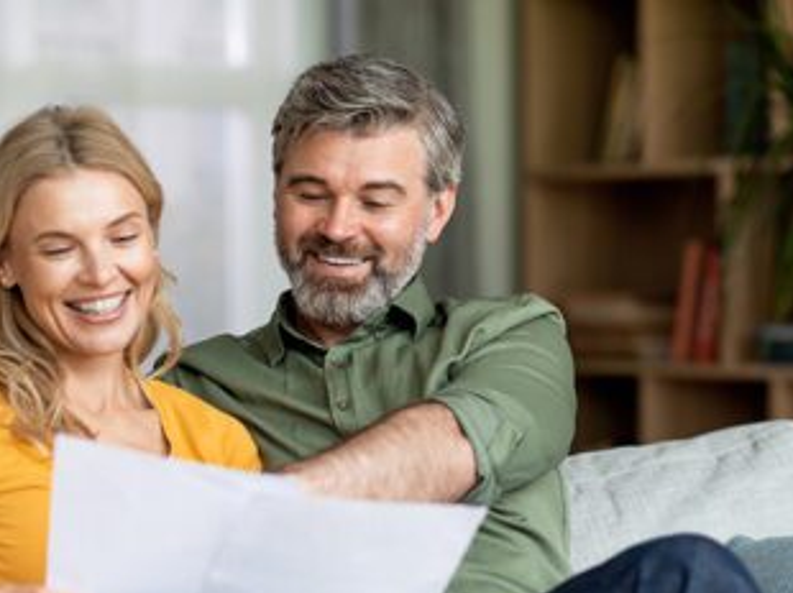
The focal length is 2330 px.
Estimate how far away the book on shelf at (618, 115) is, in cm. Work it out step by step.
Opposite edges: (625, 54), (618, 164)
Real size ≈ 25.1 cm
Apparent size = √((625 - 618)² + (164 - 54)²) = 110 px
Depth = focal length × real size / apparent size = 2330 × 25.1 / 110 = 531.7 cm
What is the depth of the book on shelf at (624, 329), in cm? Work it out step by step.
Opposite edges: (564, 314), (673, 314)
Real size ≈ 24.3 cm
Apparent size = 673 - 564 = 109 px
Depth = focal length × real size / apparent size = 2330 × 24.3 / 109 = 519.4 cm
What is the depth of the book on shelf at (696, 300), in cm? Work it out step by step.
Opposite edges: (704, 240), (692, 361)
Real size ≈ 26.4 cm
Apparent size = √((704 - 692)² + (361 - 240)²) = 122 px
Depth = focal length × real size / apparent size = 2330 × 26.4 / 122 = 504.2 cm
